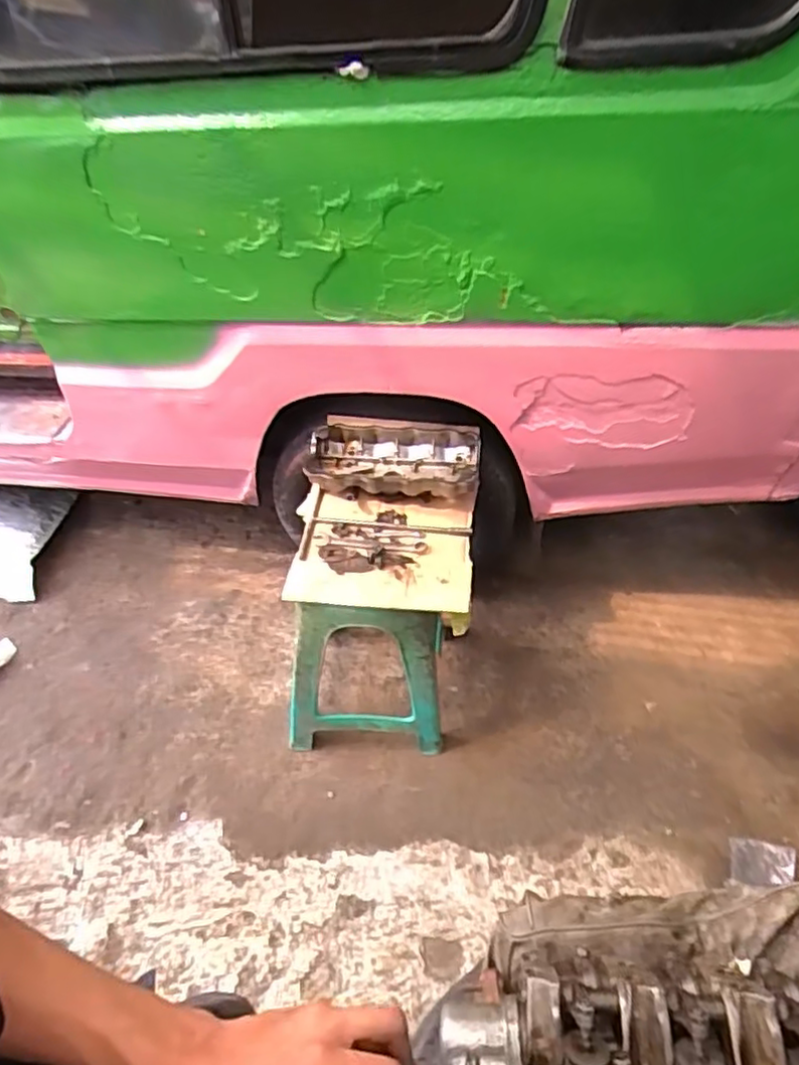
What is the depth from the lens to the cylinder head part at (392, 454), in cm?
127.1
